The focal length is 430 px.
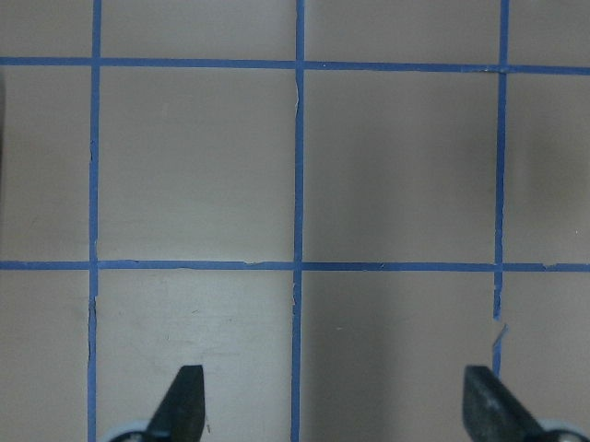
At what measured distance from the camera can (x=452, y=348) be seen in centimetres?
51.3

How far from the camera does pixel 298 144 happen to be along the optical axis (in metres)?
0.51

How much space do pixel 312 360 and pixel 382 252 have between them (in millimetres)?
152

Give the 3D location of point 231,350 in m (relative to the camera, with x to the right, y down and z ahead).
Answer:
(-0.078, 0.151, 0.506)

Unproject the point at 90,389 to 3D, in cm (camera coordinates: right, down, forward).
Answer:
(-24.3, 19.6, 50.3)

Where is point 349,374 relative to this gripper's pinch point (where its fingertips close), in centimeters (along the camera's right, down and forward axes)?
(5.0, 12.3, 35.0)

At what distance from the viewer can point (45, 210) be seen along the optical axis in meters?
0.50

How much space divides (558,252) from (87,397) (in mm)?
588

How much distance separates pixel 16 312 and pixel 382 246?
43.7cm

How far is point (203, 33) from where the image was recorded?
502 mm

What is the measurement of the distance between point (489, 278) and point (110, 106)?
1.618 ft

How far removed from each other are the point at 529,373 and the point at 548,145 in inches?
10.90

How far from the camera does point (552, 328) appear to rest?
1.693 ft

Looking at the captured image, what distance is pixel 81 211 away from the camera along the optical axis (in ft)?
1.64

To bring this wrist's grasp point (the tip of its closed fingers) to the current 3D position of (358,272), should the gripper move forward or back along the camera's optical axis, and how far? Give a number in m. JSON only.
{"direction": "forward", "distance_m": 0.349}

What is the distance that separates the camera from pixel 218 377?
0.51 metres

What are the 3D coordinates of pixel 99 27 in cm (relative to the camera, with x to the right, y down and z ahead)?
(-23.2, -22.9, 49.9)

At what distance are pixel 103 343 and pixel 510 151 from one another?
21.01 inches

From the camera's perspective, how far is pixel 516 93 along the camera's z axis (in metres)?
0.51

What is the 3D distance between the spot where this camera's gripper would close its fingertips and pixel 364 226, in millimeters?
359

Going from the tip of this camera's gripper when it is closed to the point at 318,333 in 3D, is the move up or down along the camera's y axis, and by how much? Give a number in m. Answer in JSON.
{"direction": "down", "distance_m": 0.075}

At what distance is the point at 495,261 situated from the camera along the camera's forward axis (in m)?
0.51
